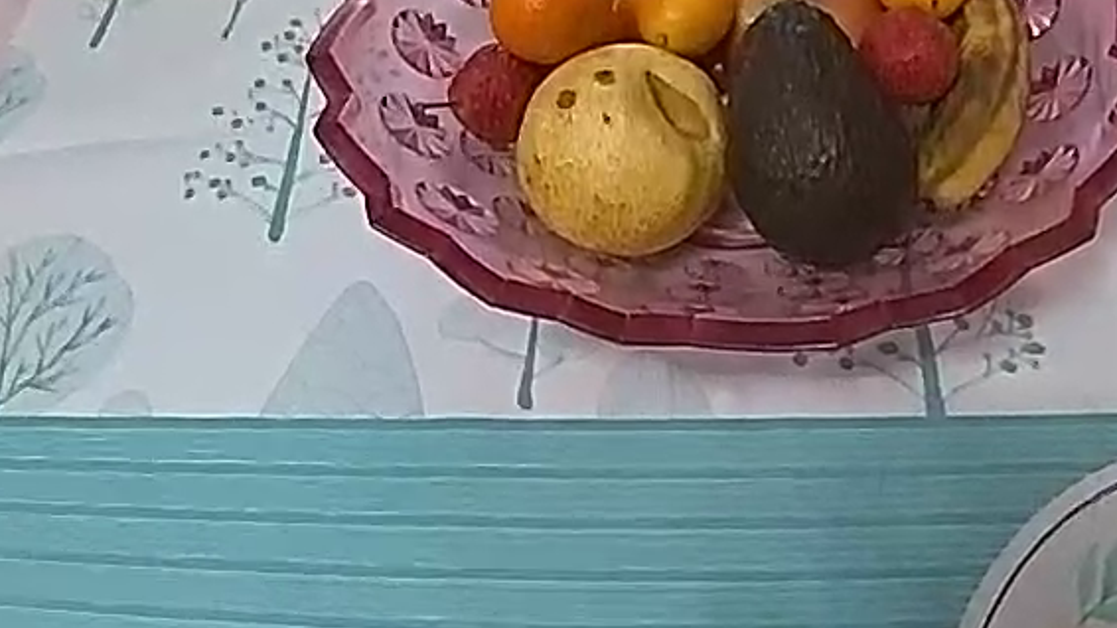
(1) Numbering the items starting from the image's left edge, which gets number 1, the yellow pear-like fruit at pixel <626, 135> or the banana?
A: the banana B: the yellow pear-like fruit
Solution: B: the yellow pear-like fruit
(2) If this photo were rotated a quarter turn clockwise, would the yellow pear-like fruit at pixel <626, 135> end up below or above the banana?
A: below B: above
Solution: B: above
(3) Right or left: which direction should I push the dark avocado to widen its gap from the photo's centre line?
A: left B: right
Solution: B: right
